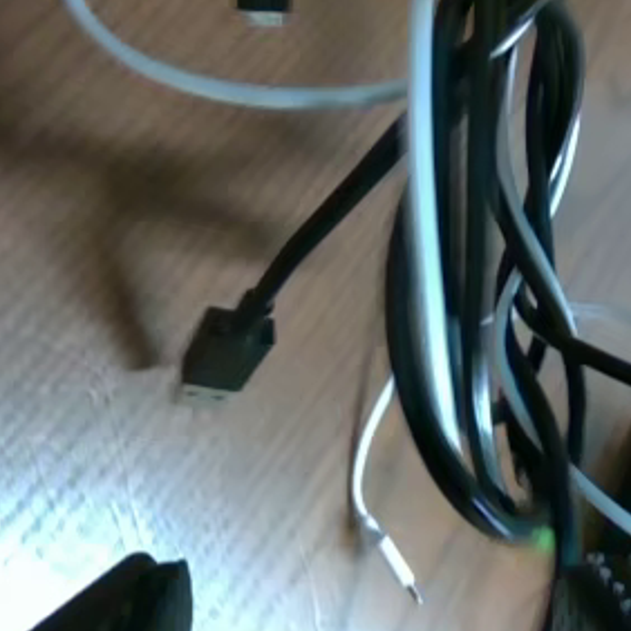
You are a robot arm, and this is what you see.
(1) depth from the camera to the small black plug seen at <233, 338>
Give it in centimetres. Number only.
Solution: 18.2
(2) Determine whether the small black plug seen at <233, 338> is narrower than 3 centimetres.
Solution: yep
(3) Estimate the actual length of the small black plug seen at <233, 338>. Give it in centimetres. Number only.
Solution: 2.4
